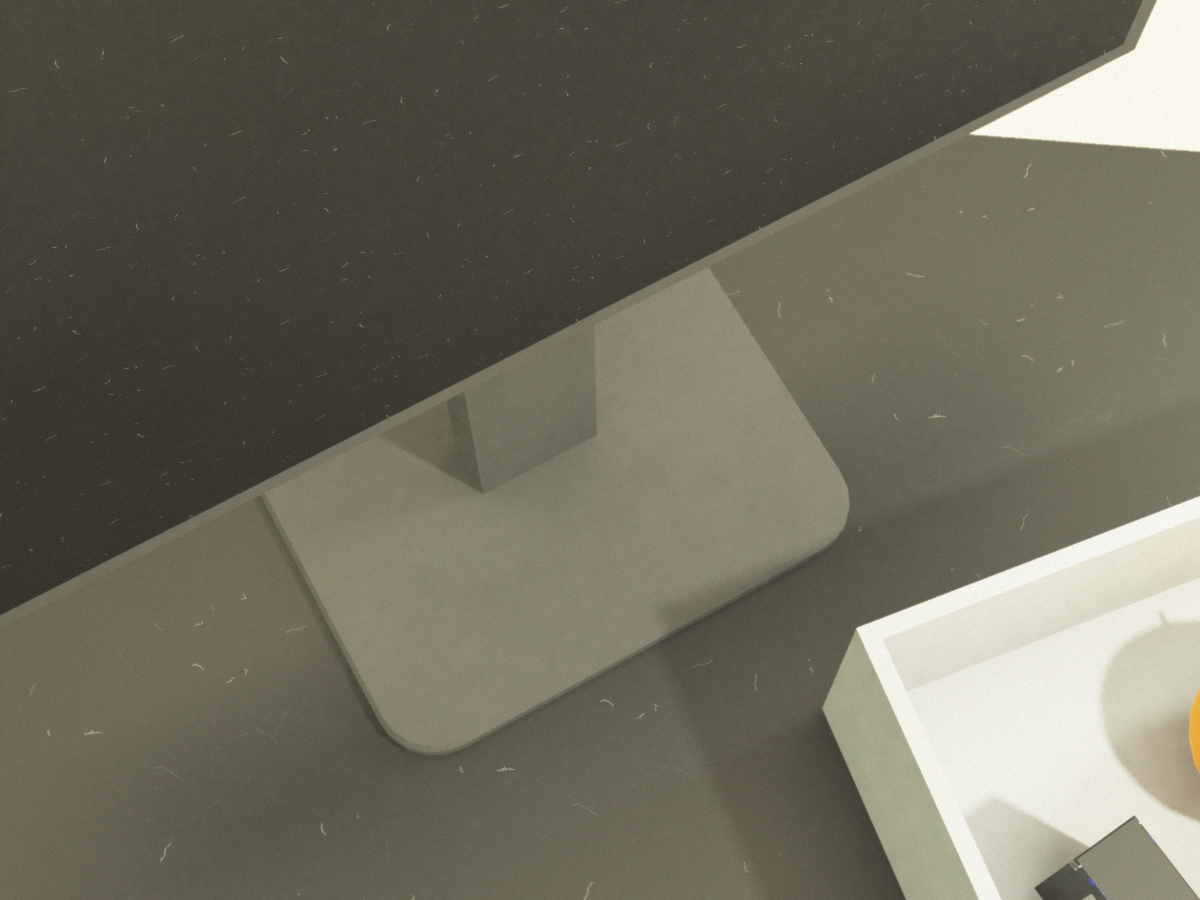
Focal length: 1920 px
how far is the monitor located at (436, 255) from point (3, 859) in real life
(in cm) No need to be exact. Format: JSON
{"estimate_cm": 35}

For the log: distance between point (473, 673) and point (461, 397)? (in cm) No need to be exact. Format: JSON
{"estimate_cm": 13}

How far from the camera would you say the monitor located at (436, 255) is? (in cm) No need to be exact. Format: JSON
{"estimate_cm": 58}

How far from the camera would you say point (3, 859) is? (in cm) No need to be exact. Format: JSON
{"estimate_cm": 77}

Find the real distance, not the image one, between point (430, 425) and point (387, 619). (in cm) No need to be exact. Format: JSON
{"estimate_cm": 9}

